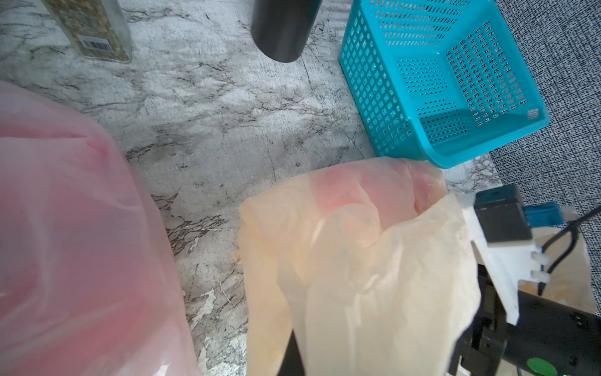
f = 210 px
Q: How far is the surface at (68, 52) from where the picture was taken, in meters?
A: 0.206
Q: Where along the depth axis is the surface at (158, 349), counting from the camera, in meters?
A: 0.122
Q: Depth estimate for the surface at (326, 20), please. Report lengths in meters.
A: 0.355
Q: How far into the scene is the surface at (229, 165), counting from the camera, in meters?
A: 0.240
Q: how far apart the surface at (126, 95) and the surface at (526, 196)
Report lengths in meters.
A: 0.748
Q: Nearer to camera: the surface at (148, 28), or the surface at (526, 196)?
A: surface at (148, 28)
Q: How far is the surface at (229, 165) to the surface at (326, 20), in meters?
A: 0.297
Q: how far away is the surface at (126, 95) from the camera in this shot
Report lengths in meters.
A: 0.217
